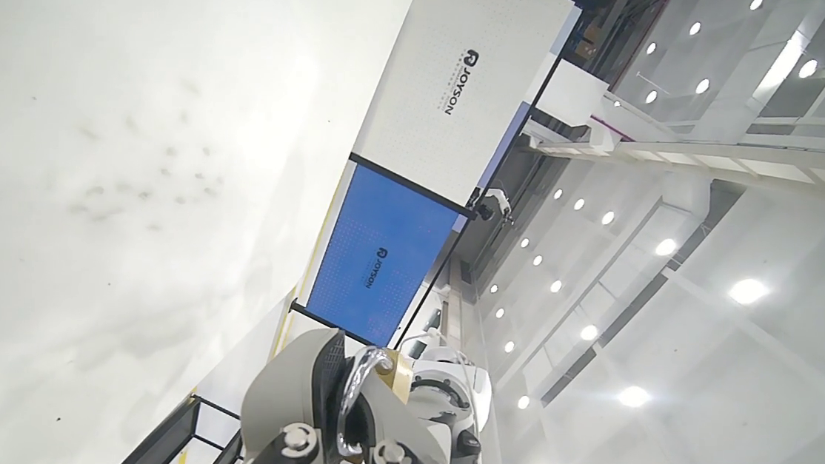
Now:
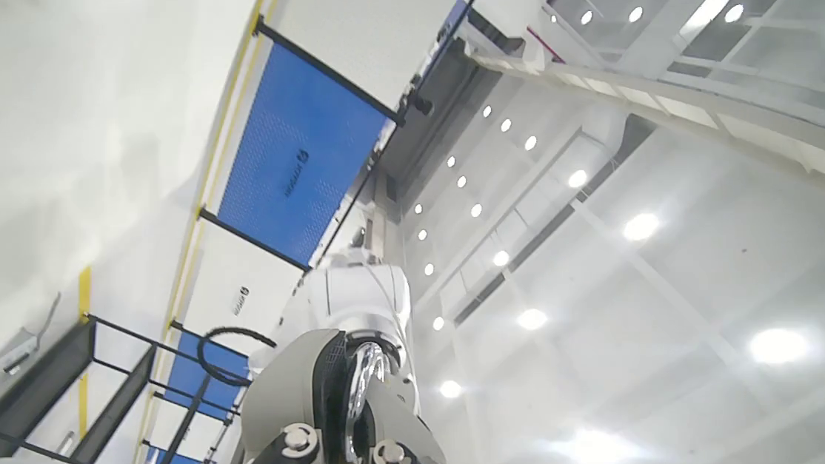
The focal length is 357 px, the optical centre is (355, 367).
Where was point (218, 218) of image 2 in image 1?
[306, 309]
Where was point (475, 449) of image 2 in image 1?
out of view
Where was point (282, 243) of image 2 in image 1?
[362, 328]
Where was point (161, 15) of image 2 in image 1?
[283, 182]
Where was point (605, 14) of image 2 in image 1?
[670, 91]
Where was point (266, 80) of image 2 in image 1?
[351, 194]
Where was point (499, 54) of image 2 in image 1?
[565, 142]
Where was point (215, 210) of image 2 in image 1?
[304, 303]
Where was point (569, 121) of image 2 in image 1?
[648, 193]
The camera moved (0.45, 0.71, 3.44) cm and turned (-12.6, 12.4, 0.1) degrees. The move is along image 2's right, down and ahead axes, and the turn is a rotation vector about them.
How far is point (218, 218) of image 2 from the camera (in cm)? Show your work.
In image 1: (306, 309)
Lens distortion: small
Corrected for the turn = (306, 309) rotated by (12.6, -12.4, -0.1) degrees = (217, 218)
Shift in x = 217 - 218 = -1 px, too small to triangulate
Depth by eye ≈ 326.7 cm
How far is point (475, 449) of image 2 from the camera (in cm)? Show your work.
In image 1: out of view, so can't triangulate
Depth by eye ≈ 945.5 cm
